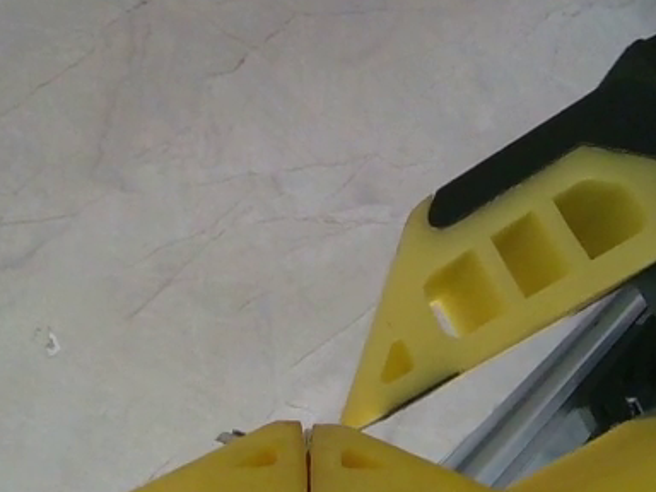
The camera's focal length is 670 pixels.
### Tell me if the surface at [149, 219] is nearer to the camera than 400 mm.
yes

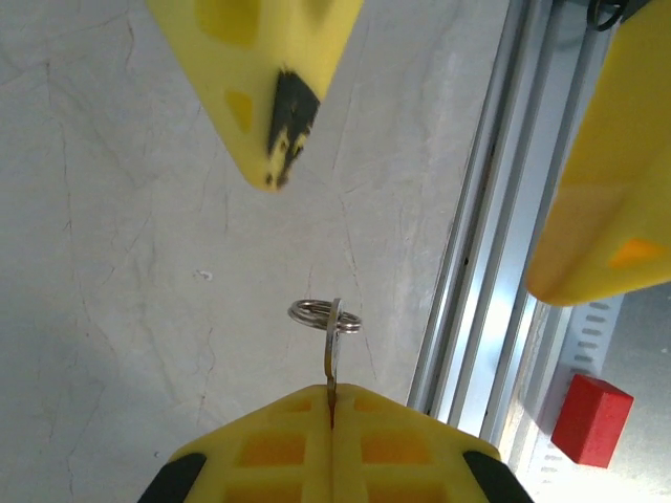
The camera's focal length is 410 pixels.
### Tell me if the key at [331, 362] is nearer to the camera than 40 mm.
no

